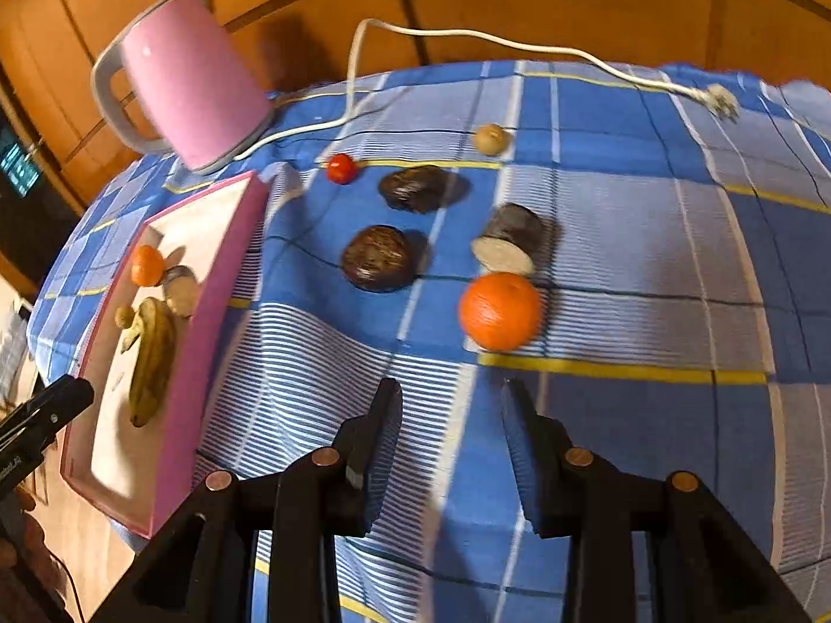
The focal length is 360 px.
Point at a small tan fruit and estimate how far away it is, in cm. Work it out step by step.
Position in the image: (492, 139)
Edge pixels: (475, 130), (507, 150)
Span in pixels = √((507 - 475)² + (150 - 130)²) = 38 px
Physical span ≈ 2.8 cm
Distance = focal length · physical span / span in pixels = 360 · 2.8 / 38 = 26.5 cm
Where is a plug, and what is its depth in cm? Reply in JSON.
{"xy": [722, 101], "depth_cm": 24.9}
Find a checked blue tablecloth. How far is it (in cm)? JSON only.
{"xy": [693, 262], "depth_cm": 18.6}
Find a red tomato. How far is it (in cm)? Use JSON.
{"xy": [340, 167], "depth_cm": 27.0}
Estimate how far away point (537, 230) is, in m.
0.19
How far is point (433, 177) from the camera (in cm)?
23.8
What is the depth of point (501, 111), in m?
0.30
